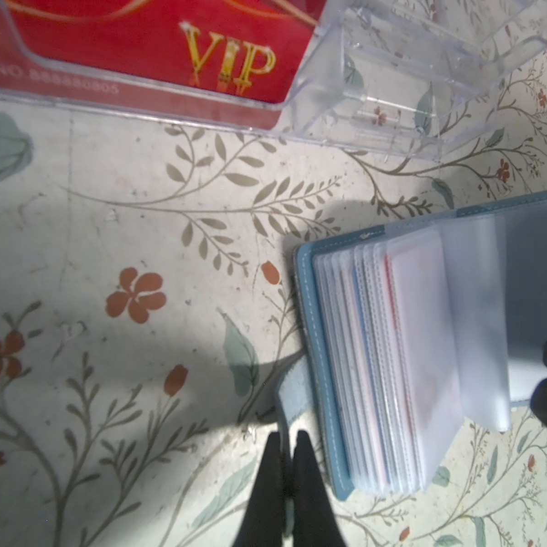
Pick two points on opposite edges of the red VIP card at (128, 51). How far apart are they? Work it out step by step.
Real size ≈ 7.3 cm
Edge pixels: (30, 51), (304, 51)
Size in the image = 304 - 30 = 274 px
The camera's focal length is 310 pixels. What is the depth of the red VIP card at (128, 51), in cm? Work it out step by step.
Depth = focal length · real size / size in the image = 310 · 7.3 / 274 = 8.3 cm
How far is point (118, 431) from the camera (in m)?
0.095
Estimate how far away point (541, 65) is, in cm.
24.8
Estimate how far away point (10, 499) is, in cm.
8.2
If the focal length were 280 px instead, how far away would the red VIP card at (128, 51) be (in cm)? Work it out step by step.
Depth = focal length · real size / size in the image = 280 · 7.3 / 274 = 7.5 cm
